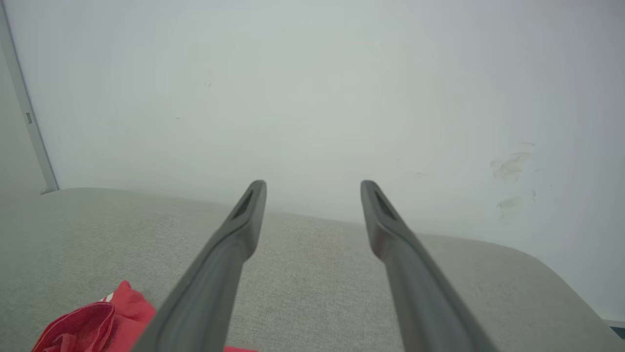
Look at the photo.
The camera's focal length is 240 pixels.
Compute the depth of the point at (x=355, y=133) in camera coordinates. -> roughly 0.57 m
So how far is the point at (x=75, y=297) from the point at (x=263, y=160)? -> roughly 0.45 m
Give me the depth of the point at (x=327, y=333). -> roughly 0.25 m
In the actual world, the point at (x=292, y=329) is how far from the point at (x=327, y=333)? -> roughly 0.04 m
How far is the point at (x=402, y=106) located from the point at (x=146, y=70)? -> roughly 0.68 m
